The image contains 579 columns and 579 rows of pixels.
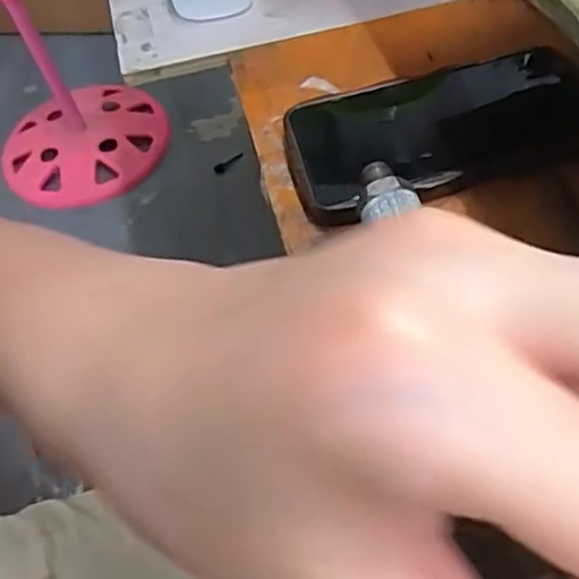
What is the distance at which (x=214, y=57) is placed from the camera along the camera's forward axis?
0.428 m

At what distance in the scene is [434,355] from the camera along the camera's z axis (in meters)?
0.085

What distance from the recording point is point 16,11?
1.139m

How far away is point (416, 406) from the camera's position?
0.277 feet

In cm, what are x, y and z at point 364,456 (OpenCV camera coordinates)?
(1.0, 2.0, 8.9)

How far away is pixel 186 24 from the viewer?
44.6 cm

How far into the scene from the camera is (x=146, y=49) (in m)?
0.435

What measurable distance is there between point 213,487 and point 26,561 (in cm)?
35.9

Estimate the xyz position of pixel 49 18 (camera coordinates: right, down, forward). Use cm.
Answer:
(-52.4, -60.7, 156.0)

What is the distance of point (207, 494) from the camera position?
0.108 m

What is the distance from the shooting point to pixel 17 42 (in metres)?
1.642

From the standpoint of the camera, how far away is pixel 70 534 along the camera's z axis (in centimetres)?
44.3

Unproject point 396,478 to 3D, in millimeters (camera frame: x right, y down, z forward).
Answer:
(14, 23, 89)
